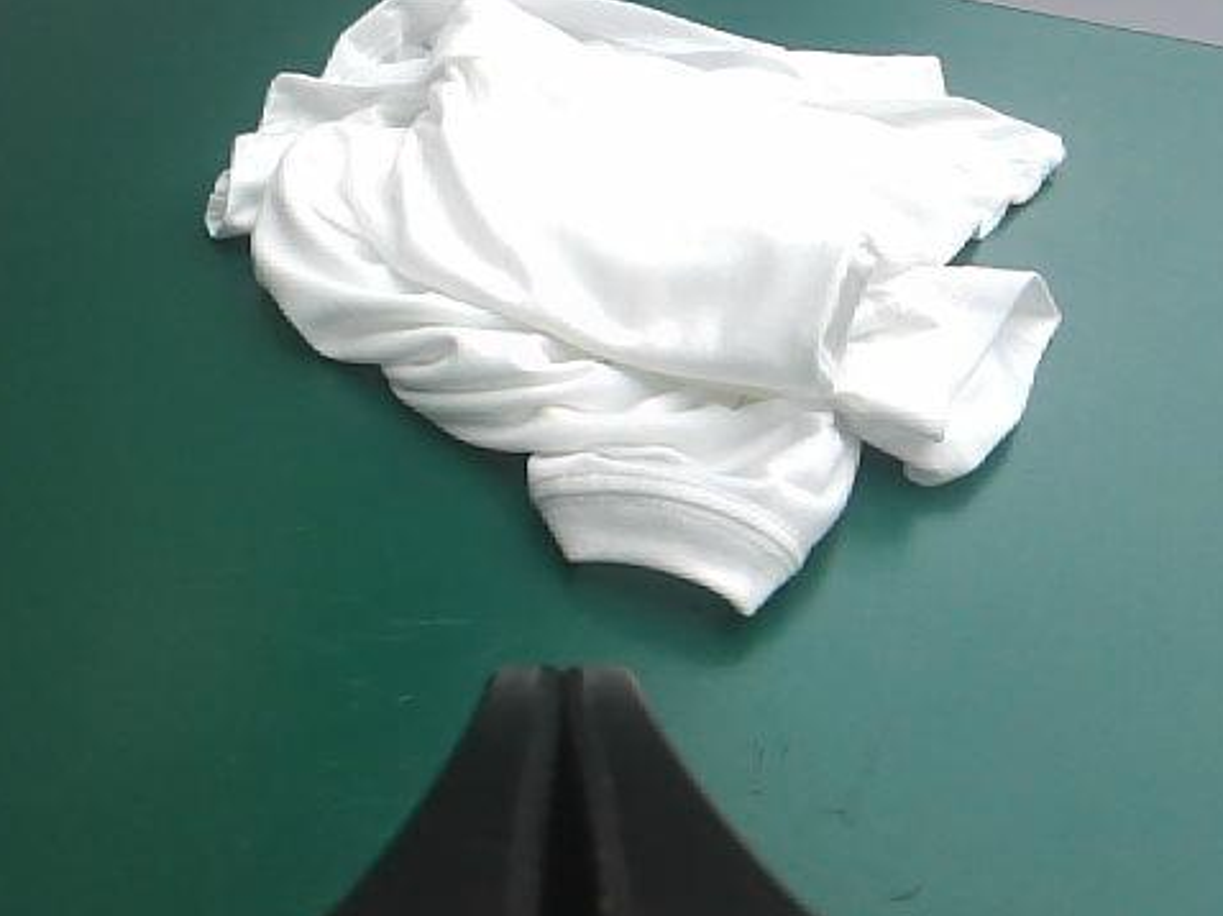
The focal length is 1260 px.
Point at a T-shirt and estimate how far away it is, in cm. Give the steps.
Location: (620, 285)
Edges: (231, 154), (1030, 393)
Apparent span = sqrt((1030 - 231)^2 + (393 - 154)^2) = 834 px
Physical span: about 31.3 cm
Distance = focal length * physical span / apparent span = 1260 * 31.3 / 834 = 47.3 cm
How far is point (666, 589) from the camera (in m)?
0.359
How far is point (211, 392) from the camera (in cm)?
42.2
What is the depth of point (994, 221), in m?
0.509
